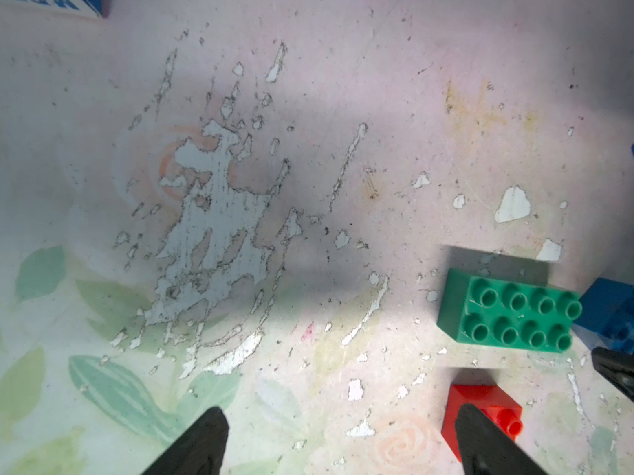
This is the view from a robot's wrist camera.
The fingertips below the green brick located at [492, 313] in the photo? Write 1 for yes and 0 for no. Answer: 1
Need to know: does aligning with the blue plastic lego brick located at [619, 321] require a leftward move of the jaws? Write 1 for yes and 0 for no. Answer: 0
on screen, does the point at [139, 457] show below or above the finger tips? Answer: Below
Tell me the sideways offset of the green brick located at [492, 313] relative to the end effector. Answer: Right by 3 in
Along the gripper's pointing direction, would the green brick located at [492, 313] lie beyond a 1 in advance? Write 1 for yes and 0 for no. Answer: 1
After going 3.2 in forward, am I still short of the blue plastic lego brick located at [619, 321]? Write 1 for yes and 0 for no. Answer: 0
